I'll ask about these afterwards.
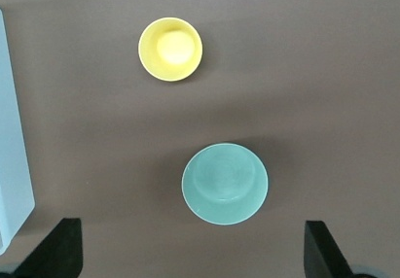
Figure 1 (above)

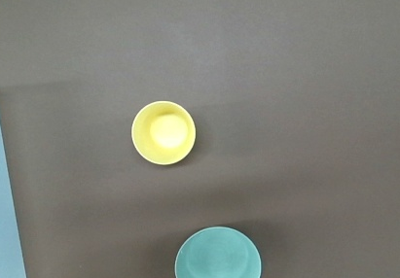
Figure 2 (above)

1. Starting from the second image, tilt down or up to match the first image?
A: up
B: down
B
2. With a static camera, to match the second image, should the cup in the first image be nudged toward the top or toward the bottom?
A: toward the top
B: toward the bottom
B
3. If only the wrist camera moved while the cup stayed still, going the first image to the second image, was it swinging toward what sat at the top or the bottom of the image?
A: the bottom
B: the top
B
